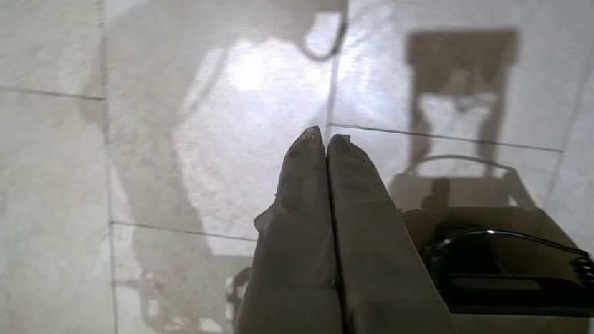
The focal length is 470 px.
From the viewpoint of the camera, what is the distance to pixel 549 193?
0.687m

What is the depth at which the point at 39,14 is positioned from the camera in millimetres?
654

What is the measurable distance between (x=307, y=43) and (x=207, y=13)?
0.143 m

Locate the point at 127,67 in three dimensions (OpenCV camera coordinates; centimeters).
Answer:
(-24.7, -14.4, 66.9)

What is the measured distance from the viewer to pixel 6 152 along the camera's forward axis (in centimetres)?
72.3

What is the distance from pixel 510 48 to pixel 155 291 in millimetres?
663

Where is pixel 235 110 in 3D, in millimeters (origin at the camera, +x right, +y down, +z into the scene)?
(-91, -84, 679)

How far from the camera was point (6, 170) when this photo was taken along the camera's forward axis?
733 millimetres

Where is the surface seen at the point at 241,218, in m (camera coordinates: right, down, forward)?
(-0.088, 0.080, 0.731)

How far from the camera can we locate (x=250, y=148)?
2.280 feet

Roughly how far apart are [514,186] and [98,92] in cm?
62.7

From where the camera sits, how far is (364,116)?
671 millimetres

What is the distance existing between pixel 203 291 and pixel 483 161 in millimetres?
489

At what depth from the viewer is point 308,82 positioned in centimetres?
66.1

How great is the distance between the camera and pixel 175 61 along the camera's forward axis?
663 mm

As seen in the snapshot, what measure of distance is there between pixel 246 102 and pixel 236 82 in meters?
0.033

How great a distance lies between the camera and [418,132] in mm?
672

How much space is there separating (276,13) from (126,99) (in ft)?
0.833
